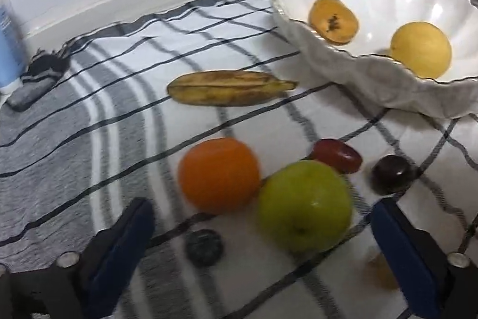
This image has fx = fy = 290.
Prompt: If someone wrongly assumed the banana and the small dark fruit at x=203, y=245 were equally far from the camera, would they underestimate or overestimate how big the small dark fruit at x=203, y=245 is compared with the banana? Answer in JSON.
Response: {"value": "overestimate"}

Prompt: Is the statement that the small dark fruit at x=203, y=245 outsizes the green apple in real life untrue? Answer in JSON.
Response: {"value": "yes"}

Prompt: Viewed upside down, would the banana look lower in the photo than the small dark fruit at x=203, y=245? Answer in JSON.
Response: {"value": "yes"}

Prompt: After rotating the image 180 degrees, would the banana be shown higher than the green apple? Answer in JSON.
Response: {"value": "no"}

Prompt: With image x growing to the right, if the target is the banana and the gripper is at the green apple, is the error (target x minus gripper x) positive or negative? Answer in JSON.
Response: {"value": "negative"}

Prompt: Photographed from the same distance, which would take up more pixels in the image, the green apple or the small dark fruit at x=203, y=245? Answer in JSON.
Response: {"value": "the green apple"}

